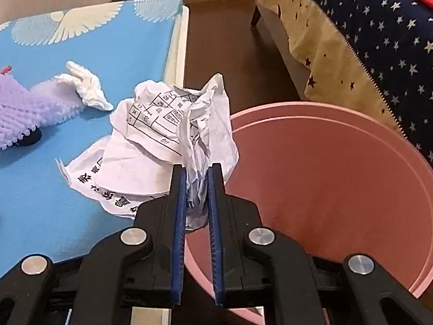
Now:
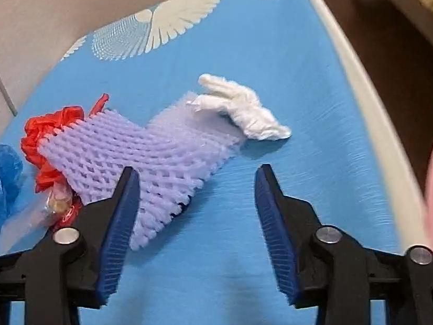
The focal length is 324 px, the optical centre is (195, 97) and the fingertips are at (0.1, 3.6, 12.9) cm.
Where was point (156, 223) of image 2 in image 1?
[12, 136]
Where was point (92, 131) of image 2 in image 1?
out of view
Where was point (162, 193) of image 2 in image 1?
[21, 121]
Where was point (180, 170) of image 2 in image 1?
[35, 111]
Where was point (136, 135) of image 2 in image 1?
[19, 90]
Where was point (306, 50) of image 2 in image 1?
[148, 61]
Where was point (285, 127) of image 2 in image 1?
[110, 103]
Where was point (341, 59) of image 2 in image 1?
[166, 70]
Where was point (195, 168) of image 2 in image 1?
[44, 111]
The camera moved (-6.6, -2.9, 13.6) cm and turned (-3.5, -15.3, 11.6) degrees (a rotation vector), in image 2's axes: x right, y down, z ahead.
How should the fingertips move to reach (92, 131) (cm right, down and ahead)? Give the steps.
Match in image 1: out of view, so can't triangulate
Estimated depth ≈ 26.5 cm
Right of the camera ≈ -8.8 cm
Down from the camera ≈ 2.9 cm
Offset = (right, down, depth) - fingertips = (-8.8, 2.9, 26.5) - (0.1, 3.6, 12.9) = (-8.9, -0.7, 13.6) cm
Between the fingers? no
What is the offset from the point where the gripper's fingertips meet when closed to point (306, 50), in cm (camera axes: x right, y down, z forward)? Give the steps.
Match in image 1: (148, 61)
Lens distortion: too large to triangulate
Estimated depth ≈ 29.4 cm
Right of the camera ≈ 10.6 cm
Down from the camera ≈ -4.5 cm
Offset = (right, down, depth) - fingertips = (10.6, -4.5, 29.4) - (0.1, 3.6, 12.9) = (10.5, -8.1, 16.5) cm
Between the fingers? no
